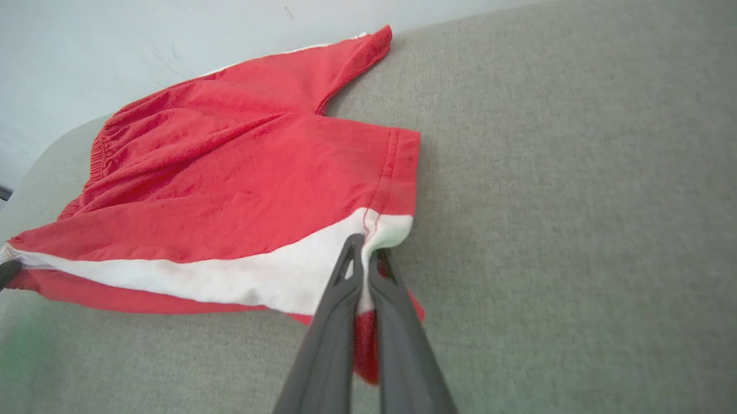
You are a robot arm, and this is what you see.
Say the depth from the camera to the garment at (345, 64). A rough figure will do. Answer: 24 centimeters
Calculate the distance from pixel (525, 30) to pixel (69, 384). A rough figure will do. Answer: 44 centimeters
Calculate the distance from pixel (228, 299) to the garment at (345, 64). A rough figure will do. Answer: 20 centimeters
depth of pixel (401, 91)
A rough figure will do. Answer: 22 centimeters
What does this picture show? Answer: A dark gripper holds the edge of a red and white garment that is spread on a grey surface.
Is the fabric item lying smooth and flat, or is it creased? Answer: creased
